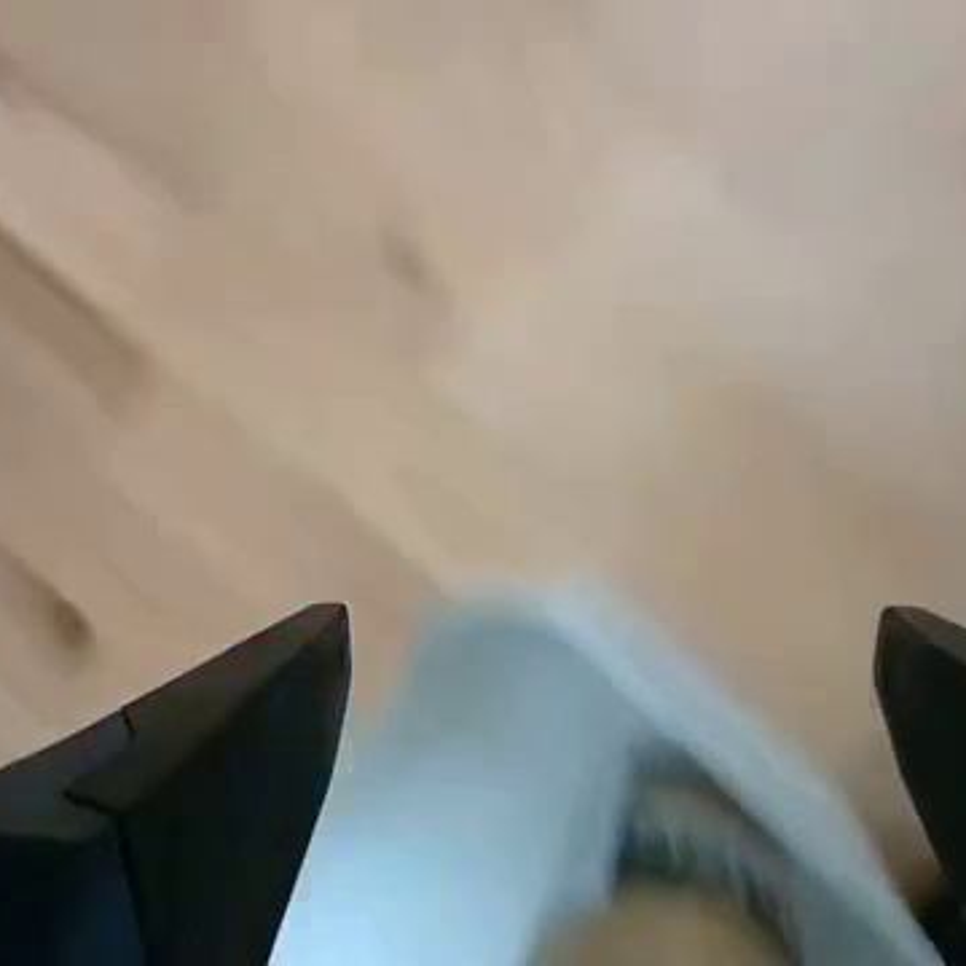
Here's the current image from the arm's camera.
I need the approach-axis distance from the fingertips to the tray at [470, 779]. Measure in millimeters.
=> 125
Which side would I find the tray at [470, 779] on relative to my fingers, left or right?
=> left
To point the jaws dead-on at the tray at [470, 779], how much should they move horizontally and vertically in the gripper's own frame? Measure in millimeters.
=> 30 to the left, 125 down
